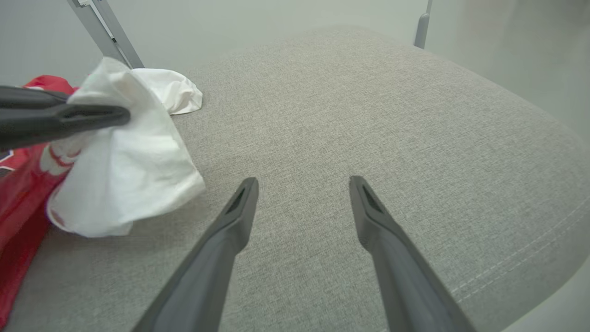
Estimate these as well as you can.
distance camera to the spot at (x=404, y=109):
22.6 cm
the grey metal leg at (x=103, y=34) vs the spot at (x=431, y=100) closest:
the spot at (x=431, y=100)
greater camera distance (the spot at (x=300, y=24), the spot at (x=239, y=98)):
the spot at (x=300, y=24)
